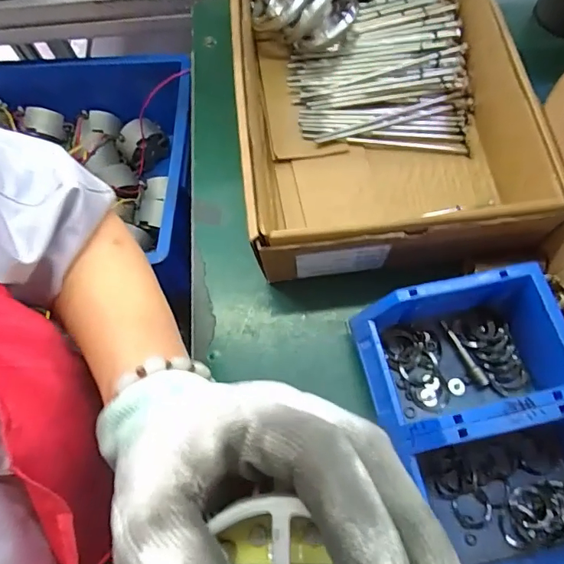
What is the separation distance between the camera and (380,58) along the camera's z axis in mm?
499

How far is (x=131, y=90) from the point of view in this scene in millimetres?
749

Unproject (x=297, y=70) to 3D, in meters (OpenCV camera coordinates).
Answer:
(0.018, -0.241, 0.505)

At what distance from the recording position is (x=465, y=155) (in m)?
0.474

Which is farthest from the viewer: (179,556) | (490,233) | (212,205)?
(212,205)

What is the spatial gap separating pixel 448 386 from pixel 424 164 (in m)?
0.225

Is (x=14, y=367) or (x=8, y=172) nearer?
(x=14, y=367)

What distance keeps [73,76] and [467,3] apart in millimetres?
599

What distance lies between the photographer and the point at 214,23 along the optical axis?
58.2 centimetres

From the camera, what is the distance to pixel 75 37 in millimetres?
678

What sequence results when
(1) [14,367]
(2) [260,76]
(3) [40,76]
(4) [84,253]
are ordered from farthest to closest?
(3) [40,76]
(2) [260,76]
(4) [84,253]
(1) [14,367]

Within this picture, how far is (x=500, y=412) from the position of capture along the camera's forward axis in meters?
0.326

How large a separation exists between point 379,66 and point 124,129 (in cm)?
45.9

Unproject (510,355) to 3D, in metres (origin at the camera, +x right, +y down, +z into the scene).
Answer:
(0.204, 0.065, 0.405)

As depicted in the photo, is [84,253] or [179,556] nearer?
[179,556]

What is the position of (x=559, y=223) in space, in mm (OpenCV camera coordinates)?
(238, -51, 382)

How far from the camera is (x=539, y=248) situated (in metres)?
0.419

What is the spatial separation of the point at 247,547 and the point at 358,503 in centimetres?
5.0

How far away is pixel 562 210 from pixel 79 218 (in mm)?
358

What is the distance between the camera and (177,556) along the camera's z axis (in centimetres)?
12.6

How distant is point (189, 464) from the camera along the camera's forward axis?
0.550ft

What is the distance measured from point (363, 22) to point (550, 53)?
230mm

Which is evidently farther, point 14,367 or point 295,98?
point 295,98
